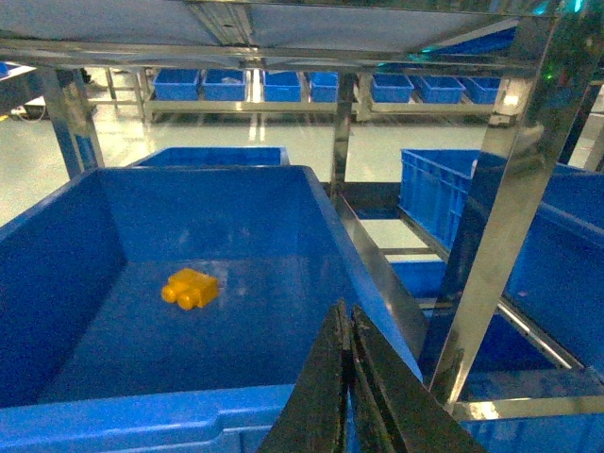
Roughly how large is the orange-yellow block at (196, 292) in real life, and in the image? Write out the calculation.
True span: about 7.0 cm
Endpoints: (168, 282), (213, 298)
Span in pixels = sqrt((213 - 168)^2 + (298 - 282)^2) = 48 px
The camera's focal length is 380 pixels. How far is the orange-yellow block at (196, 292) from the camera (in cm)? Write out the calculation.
Depth = focal length * true span / span in pixels = 380 * 7.0 / 48 = 55.4 cm
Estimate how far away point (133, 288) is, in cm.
58.7
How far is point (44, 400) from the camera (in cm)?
39.7
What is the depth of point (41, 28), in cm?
34.3
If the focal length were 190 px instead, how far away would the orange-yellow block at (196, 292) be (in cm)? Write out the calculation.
Depth = focal length * true span / span in pixels = 190 * 7.0 / 48 = 27.7 cm
